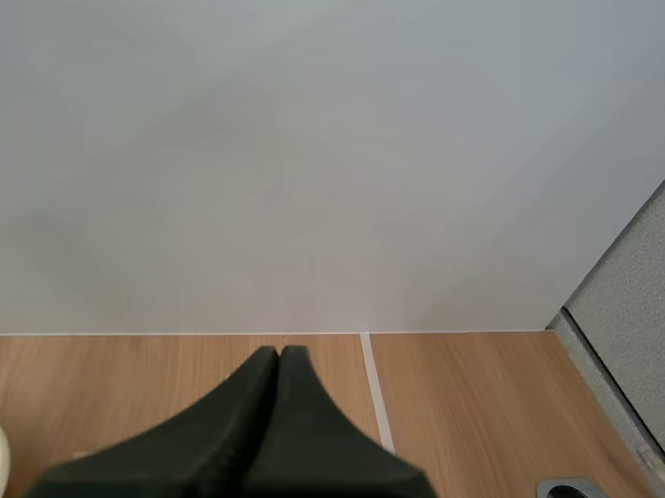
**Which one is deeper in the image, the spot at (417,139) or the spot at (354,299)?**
spot at (354,299)

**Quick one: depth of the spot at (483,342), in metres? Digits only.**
0.56

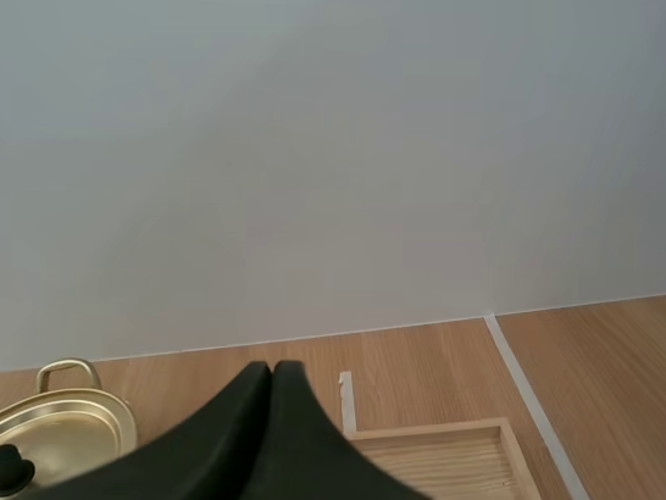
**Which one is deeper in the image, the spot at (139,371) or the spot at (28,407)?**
spot at (139,371)

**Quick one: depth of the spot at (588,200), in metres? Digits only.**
0.45

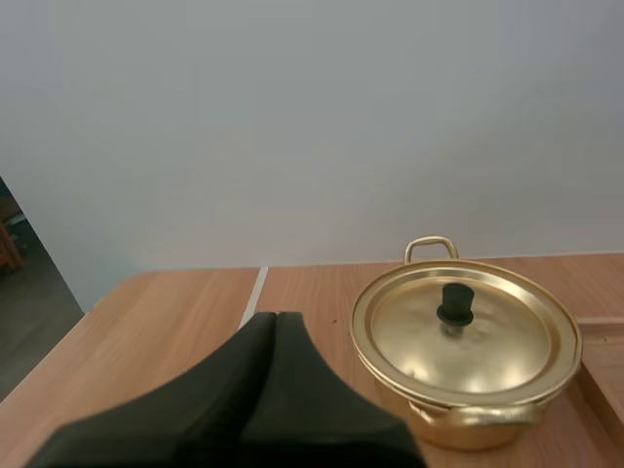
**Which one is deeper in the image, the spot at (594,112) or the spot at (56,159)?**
spot at (56,159)

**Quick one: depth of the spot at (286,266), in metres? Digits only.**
0.53

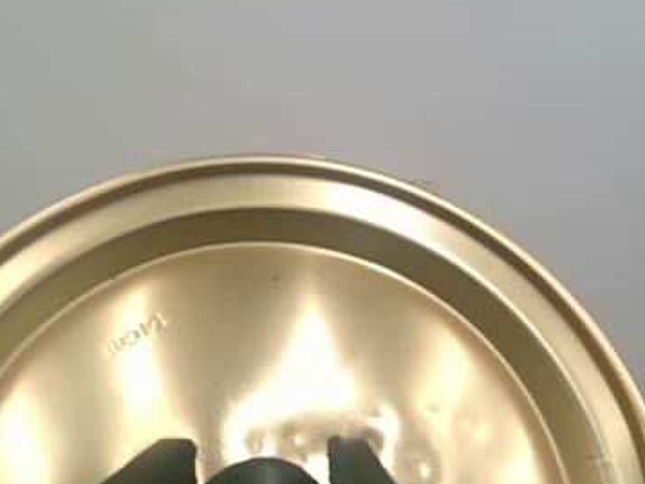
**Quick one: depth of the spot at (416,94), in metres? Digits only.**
0.35

